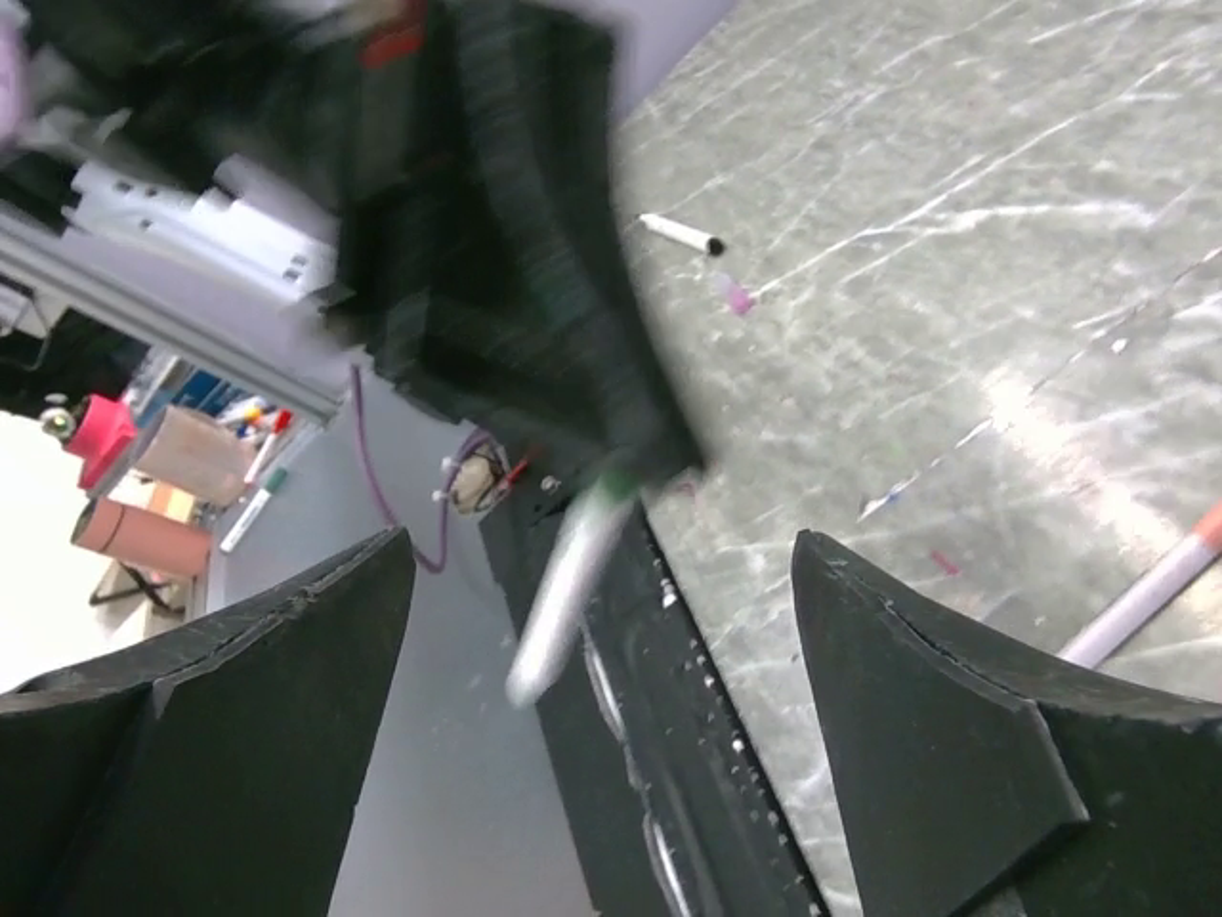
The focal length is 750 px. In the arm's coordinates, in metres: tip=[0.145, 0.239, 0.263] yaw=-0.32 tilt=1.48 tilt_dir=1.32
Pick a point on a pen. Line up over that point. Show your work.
Pen: pixel (596, 516)
Where the gripper would land: (986, 755)
Error right in the image ≈ -0.038 m
Error up in the image ≈ 0.037 m
Image right, in the arm's axes = (cos(yaw), sin(yaw)) = (cos(-0.32), sin(-0.32)) = (0.949, -0.315)
Image up, in the arm's axes = (-sin(yaw), cos(yaw)) = (0.315, 0.949)
Move = error right × image right + error up × image up = -0.038 × (0.949, -0.315) + 0.037 × (0.315, 0.949) = (-0.024, 0.047) m
Goal = tip + move = (0.145, 0.239) + (-0.024, 0.047) = (0.121, 0.286) m
Distance to move = √((-0.024)² + 0.047²) = 0.053 m
Lined up before the move (within 0.02 m)? 0.053 ≥ 0.02, so no
